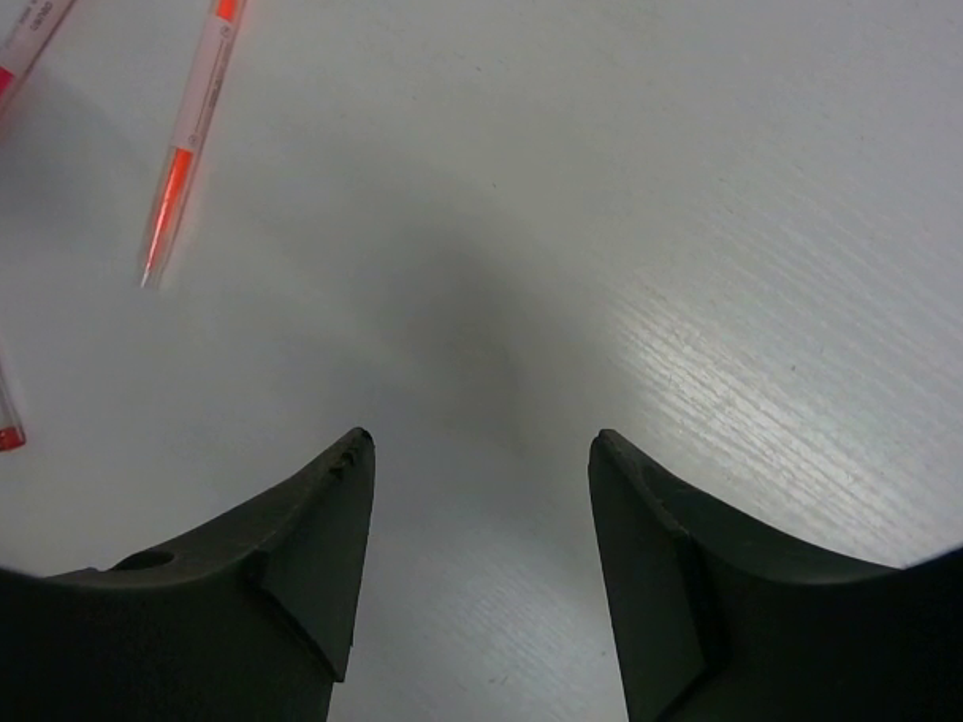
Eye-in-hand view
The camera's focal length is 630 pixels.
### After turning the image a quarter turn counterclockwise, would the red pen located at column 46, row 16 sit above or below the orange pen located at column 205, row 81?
below

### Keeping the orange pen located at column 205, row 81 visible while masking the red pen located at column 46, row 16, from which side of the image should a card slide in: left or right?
left

